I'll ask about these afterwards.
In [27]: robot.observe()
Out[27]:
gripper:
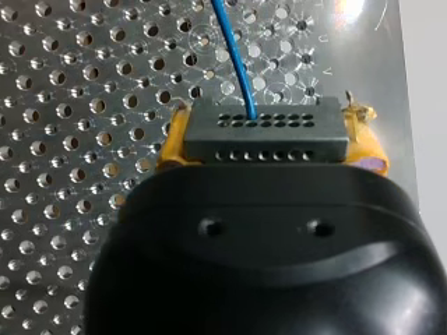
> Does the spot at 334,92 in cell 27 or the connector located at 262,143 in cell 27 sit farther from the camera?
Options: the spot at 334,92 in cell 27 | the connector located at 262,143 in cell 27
the spot at 334,92 in cell 27
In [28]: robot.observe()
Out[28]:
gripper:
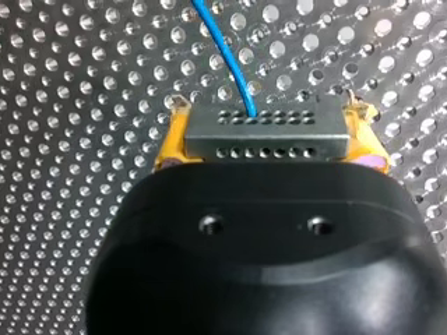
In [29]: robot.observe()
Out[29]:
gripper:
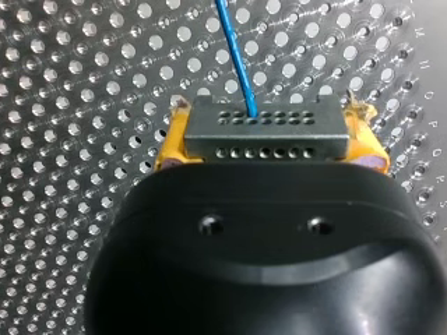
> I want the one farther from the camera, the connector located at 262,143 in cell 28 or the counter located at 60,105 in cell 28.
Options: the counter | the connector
the counter
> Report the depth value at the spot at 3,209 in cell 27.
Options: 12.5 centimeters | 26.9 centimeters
26.9 centimeters
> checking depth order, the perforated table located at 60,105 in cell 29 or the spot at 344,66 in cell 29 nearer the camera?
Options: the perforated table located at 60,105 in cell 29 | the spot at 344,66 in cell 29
the spot at 344,66 in cell 29
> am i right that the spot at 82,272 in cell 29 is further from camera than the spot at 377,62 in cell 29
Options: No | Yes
Yes
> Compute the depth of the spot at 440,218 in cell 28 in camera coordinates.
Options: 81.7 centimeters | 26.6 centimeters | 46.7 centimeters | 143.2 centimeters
26.6 centimeters
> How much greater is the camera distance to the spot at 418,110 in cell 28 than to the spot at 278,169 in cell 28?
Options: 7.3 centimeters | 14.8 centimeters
14.8 centimeters
